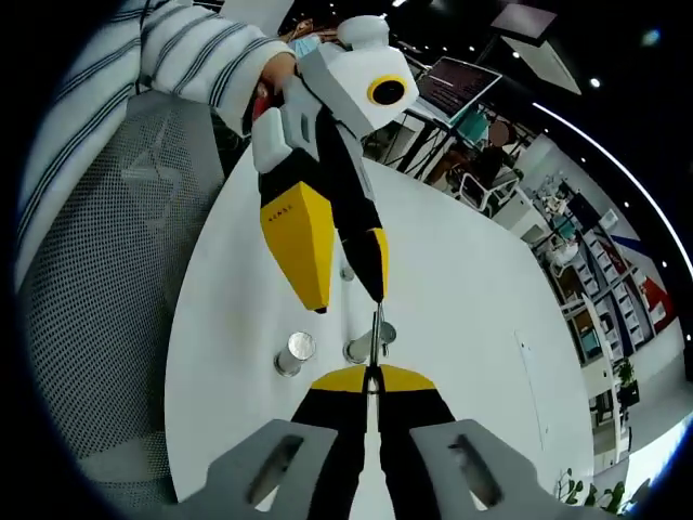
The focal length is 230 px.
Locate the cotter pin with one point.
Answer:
[376, 330]

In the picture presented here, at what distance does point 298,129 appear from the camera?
0.304ft

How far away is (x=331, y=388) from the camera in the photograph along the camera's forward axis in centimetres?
8.4

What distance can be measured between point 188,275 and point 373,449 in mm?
248

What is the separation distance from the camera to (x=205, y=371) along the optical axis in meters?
0.15

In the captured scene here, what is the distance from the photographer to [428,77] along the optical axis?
1.969 feet

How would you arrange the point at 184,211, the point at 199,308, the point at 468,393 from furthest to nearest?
the point at 468,393, the point at 184,211, the point at 199,308

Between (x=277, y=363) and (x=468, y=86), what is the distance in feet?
2.52

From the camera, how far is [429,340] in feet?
0.92

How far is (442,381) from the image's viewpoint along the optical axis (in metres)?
0.25

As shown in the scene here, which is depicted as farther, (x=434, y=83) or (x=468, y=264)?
(x=434, y=83)

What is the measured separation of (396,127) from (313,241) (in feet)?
7.55

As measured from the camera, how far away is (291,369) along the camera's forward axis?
0.17m

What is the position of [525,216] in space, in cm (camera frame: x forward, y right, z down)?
(260.6, 234.8, -69.6)

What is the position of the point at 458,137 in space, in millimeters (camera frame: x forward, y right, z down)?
(1477, 764, -999)

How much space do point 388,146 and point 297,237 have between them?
2.31m

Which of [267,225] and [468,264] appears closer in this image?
[267,225]

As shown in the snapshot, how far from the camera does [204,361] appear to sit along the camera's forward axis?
0.494 ft

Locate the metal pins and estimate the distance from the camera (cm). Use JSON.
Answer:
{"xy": [293, 349], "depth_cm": 13.9}
